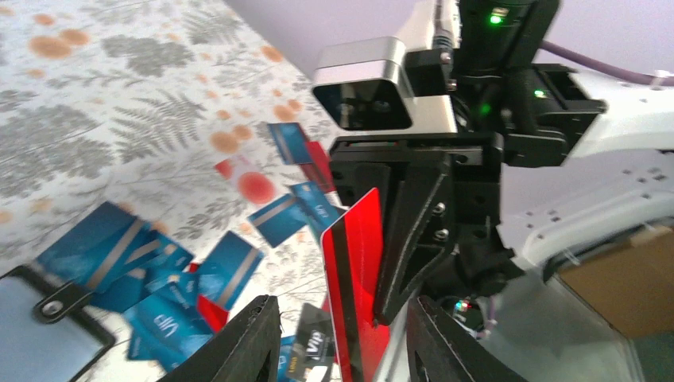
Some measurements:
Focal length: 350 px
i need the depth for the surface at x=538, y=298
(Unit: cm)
Maybe 71 cm.
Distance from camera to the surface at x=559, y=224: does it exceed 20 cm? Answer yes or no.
Yes
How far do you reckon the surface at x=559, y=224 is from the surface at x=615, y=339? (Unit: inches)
Roughly 24 in in a straight line.
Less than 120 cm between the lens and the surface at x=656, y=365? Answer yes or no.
Yes
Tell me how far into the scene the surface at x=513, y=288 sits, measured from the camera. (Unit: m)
Roughly 0.68 m.
